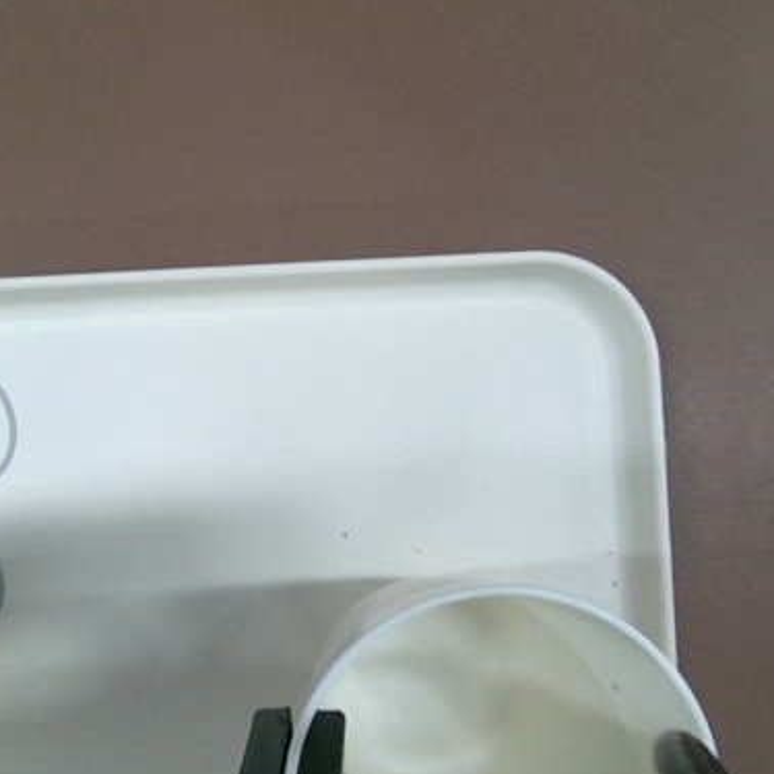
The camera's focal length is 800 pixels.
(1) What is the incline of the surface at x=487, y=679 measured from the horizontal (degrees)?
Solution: 19°
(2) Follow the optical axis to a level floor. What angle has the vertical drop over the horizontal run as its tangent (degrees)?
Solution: 82°
